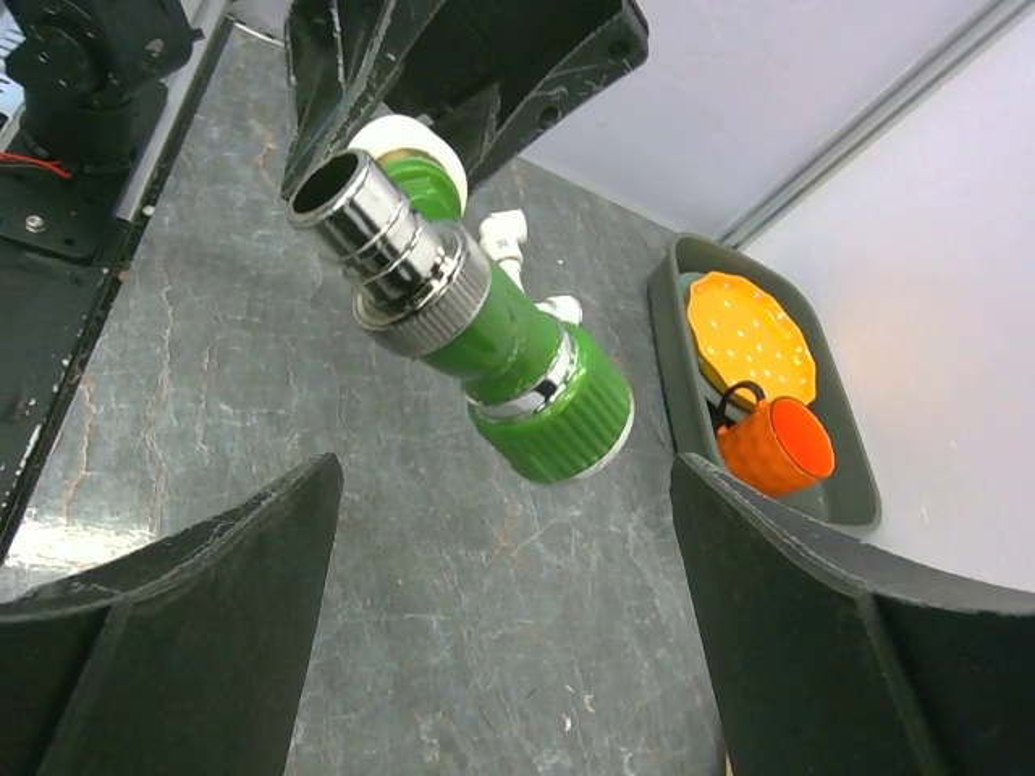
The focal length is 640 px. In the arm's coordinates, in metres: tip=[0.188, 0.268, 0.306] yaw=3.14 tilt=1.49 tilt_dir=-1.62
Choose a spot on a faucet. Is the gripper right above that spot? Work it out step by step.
Faucet: pixel (510, 364)
Going straight down, the gripper lands at: (506, 477)
Gap right in the picture ≈ -0.017 m
Gap up in the picture ≈ 0.008 m
Picture right, in the arm's axes = (cos(yaw), sin(yaw)) = (cos(3.14), sin(3.14)) = (-1.000, 0.002)
Picture up, in the arm's axes = (-sin(yaw), cos(yaw)) = (-0.002, -1.000)
Move = gap right × picture right + gap up × picture up = -0.017 × (-1.000, 0.002) + 0.008 × (-0.002, -1.000) = (0.017, -0.008) m
Target = tip + move = (0.188, 0.268) + (0.017, -0.008) = (0.205, 0.260) m
Length of the move = √(0.017² + (-0.008)²) = 0.019 m
Lined up (within 0.02 m)? 0.019 < 0.02, so yes
